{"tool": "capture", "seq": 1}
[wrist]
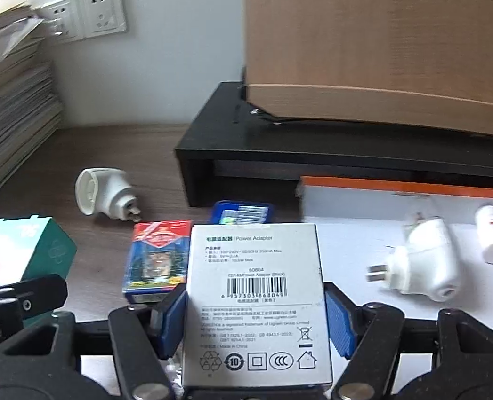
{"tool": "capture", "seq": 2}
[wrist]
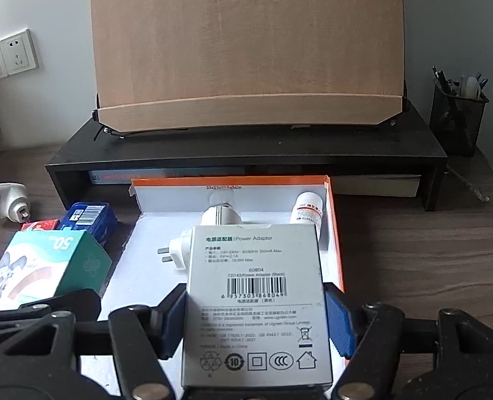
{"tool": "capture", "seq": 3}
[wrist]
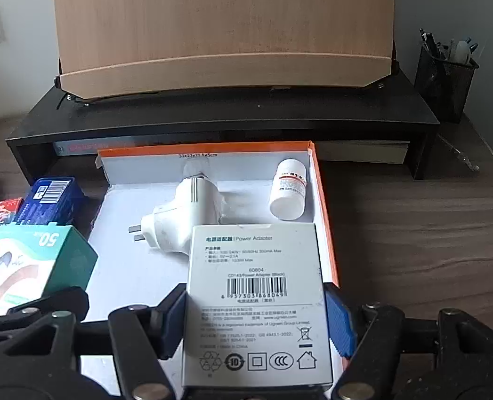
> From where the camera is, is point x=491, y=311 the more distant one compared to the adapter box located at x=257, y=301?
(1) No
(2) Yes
(2)
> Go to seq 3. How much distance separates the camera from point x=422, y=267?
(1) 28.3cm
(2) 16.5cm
(1)
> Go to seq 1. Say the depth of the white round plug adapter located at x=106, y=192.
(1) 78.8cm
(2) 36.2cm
(2)
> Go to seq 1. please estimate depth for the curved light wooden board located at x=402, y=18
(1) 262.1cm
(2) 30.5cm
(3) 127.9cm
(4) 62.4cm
(2)
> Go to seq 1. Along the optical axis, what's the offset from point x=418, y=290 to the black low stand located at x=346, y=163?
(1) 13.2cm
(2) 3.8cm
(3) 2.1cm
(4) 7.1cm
(4)
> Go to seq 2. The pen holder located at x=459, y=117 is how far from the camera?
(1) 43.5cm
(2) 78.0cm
(1)
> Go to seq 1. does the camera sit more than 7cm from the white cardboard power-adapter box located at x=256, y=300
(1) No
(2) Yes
(2)
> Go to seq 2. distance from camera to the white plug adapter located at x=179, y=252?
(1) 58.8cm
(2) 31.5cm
(2)
